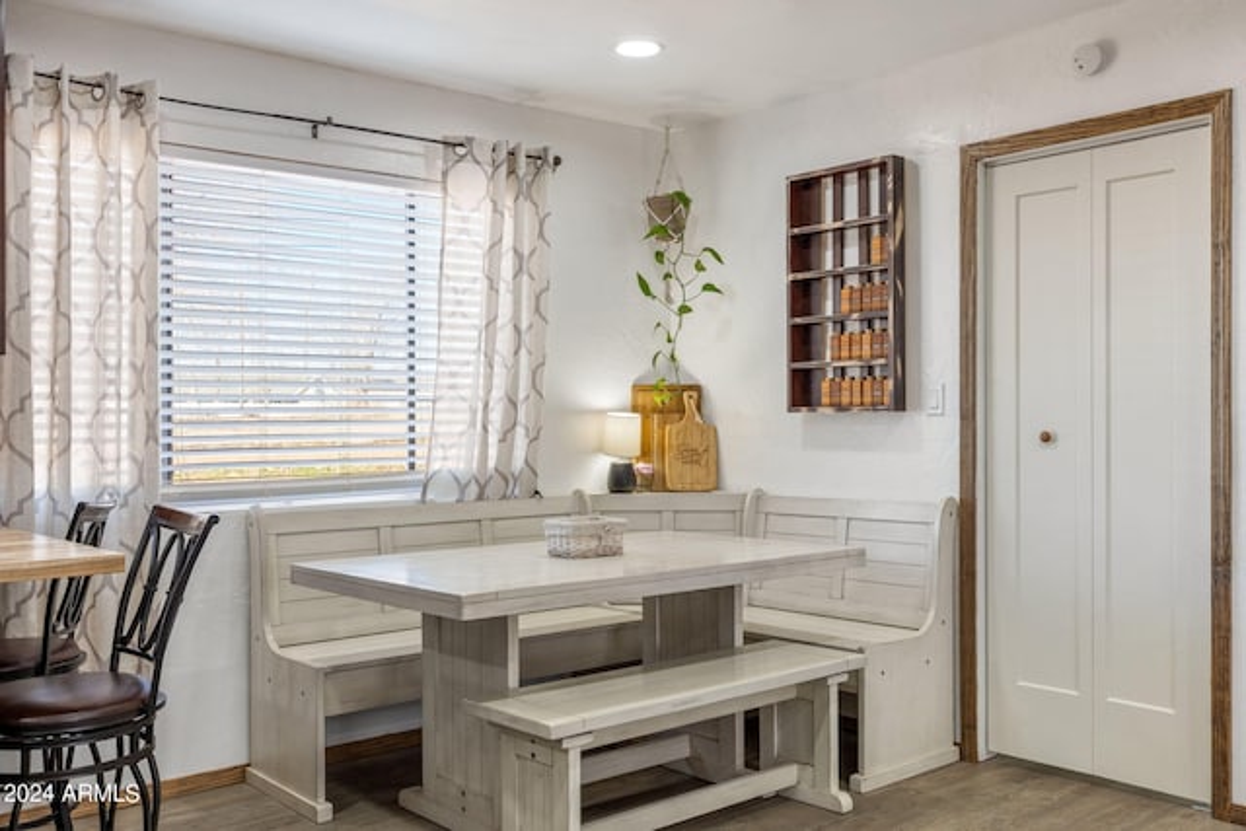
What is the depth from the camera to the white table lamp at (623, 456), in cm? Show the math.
Edge pixels: (621, 411), (621, 493)
Physical span across the line of sight ≈ 35.2 cm
Span in the image = 493 - 411 = 82 px
Focal length ≈ 1160 px
Distance = focal length * physical span / span in the image = 1160 * 35.2 / 82 = 498.0 cm
